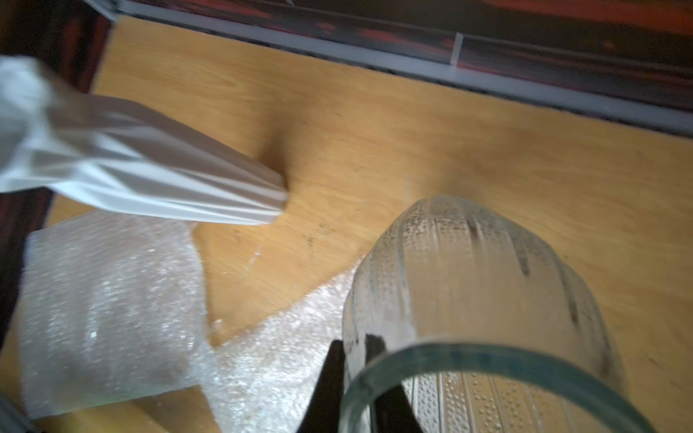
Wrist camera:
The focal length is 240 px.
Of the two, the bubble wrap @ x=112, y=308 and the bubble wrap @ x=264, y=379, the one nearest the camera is the bubble wrap @ x=264, y=379.
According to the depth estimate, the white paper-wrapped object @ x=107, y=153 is 15cm from the camera.
